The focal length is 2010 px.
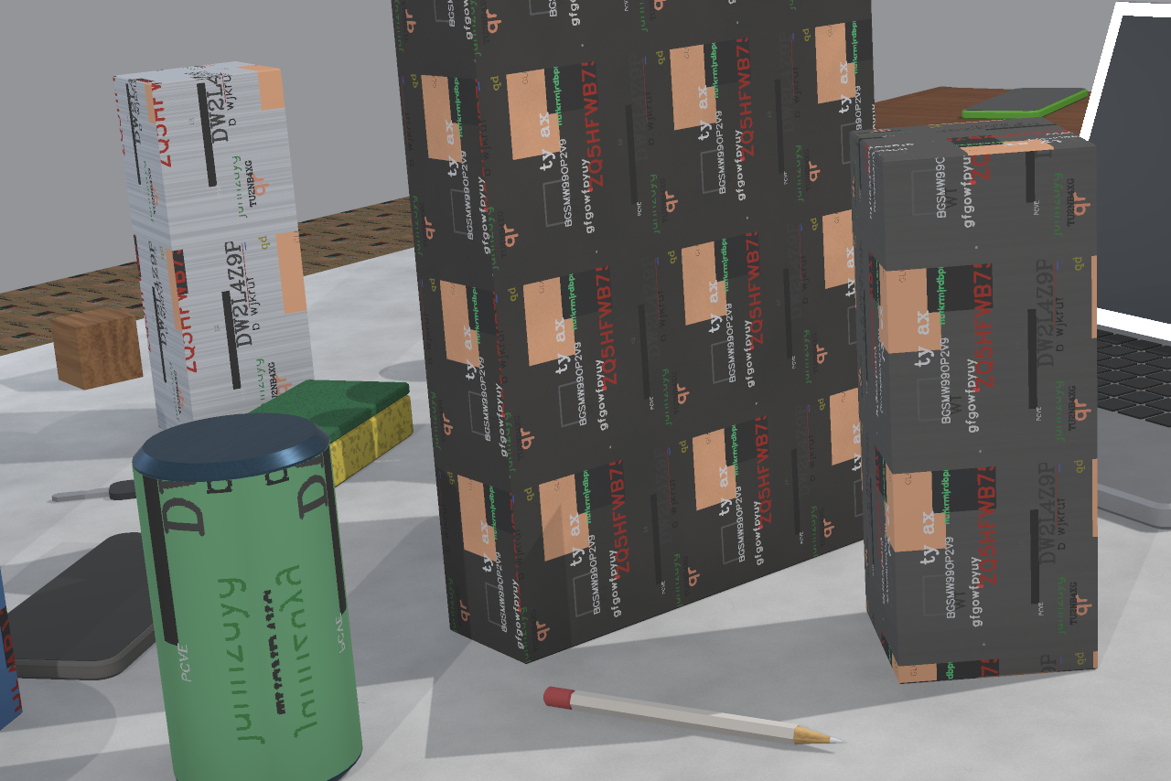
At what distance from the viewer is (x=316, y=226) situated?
6.687 m

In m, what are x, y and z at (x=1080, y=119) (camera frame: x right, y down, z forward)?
(0.438, -0.240, 1.774)

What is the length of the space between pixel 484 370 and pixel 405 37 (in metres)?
0.128

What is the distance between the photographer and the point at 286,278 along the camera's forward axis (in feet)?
3.611

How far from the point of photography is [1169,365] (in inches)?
42.68

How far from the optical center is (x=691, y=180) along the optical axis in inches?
31.19

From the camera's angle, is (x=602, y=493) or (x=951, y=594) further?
(x=602, y=493)

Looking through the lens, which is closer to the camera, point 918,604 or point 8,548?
point 918,604

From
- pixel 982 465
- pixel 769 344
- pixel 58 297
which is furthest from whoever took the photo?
pixel 58 297

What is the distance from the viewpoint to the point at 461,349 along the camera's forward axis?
2.519 ft

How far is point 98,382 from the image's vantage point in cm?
125.6

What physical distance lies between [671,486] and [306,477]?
0.199 m

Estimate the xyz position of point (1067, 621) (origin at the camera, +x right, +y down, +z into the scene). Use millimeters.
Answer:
(176, 84, 734)

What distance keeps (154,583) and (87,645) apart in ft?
0.517

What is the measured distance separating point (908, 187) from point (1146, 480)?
280 mm

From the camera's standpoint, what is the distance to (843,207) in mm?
848

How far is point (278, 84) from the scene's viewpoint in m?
1.076

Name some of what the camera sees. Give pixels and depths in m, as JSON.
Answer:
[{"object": "box", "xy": [214, 237], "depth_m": 1.076}, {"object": "block", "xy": [96, 347], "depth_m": 1.252}]
